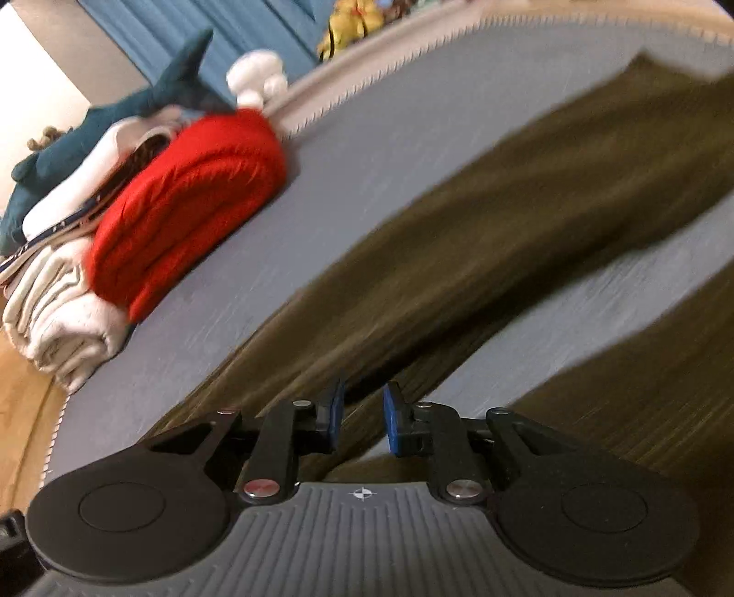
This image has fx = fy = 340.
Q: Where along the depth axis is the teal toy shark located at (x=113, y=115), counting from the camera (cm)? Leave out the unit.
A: 60.3
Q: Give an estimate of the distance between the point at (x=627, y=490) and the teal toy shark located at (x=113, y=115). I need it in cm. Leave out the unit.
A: 104.6
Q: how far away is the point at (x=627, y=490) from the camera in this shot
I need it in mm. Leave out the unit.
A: 45
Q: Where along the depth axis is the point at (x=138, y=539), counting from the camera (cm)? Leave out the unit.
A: 3.6
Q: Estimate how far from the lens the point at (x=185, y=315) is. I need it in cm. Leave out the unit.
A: 53.5
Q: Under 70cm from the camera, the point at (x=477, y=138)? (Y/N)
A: Y
